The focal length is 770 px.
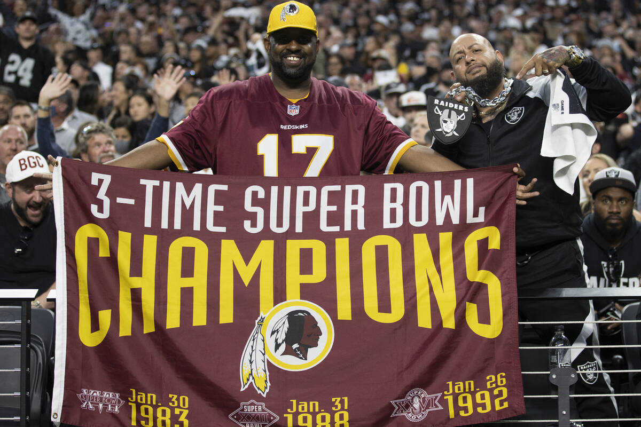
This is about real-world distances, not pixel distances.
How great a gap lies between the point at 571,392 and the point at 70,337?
2507mm

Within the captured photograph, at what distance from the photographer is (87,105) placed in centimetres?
912

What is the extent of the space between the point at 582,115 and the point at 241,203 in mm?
1801

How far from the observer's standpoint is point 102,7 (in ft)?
55.8

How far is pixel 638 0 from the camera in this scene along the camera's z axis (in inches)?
702

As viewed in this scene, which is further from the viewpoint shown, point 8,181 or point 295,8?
point 8,181

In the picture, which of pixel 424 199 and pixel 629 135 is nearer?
pixel 424 199

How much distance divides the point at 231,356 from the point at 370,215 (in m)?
0.97

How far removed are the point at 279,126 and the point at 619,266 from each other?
8.96 ft

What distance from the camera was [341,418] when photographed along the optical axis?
361cm

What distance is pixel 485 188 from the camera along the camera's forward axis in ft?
12.5

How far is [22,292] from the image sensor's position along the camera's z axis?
3.57m

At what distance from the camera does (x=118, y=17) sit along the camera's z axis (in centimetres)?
1638

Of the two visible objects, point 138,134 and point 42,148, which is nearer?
point 42,148

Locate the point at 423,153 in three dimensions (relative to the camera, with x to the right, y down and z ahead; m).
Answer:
(0.55, -0.32, 4.12)

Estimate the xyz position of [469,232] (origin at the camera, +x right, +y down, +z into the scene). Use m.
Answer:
(0.74, 0.09, 3.81)

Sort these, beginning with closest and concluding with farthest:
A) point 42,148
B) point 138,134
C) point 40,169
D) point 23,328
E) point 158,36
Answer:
1. point 23,328
2. point 40,169
3. point 42,148
4. point 138,134
5. point 158,36

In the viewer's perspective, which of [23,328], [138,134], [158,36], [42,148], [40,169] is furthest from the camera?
[158,36]

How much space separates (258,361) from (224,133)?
1.23 m

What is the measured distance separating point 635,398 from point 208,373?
2.31 m

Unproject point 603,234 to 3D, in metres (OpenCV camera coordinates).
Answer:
(2.01, 0.15, 5.45)

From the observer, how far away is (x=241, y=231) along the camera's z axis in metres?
3.81

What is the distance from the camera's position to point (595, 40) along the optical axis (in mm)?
15953
